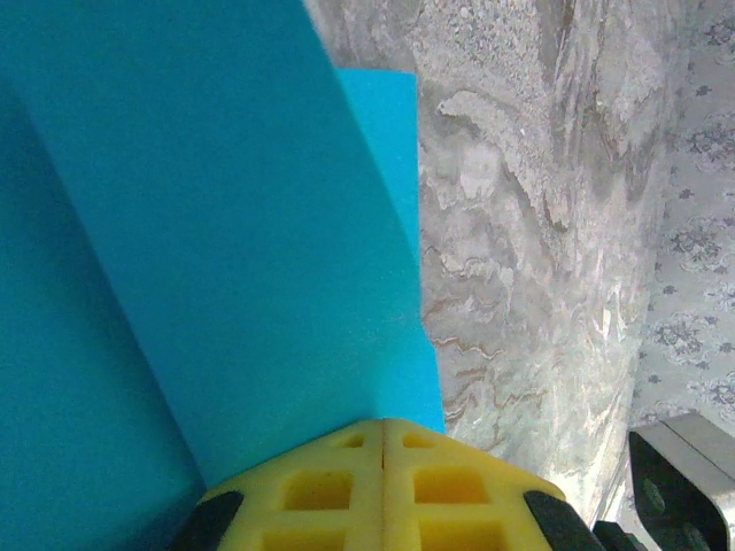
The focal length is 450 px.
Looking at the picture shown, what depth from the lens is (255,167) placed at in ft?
0.199

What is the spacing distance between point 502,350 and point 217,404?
0.116 m

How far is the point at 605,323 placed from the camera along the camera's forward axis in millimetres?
306

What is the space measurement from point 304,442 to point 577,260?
0.185 meters

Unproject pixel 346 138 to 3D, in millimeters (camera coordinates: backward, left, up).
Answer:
(-73, 4, 22)

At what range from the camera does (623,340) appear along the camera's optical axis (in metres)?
0.381

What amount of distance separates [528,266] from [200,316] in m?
0.133

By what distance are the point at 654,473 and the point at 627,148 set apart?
206 mm

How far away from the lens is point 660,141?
384mm

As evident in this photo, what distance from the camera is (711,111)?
19.58 inches

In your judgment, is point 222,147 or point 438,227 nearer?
point 222,147

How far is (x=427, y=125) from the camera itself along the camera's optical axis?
100mm

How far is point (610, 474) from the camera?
0.466m

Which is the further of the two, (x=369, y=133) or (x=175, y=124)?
(x=369, y=133)

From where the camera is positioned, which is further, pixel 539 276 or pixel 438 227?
pixel 539 276

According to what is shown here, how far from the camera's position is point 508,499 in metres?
0.061

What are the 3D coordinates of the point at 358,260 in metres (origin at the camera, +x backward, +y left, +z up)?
(-0.080, 0.003, 0.003)

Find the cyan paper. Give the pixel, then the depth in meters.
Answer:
(208, 254), 0.059 meters
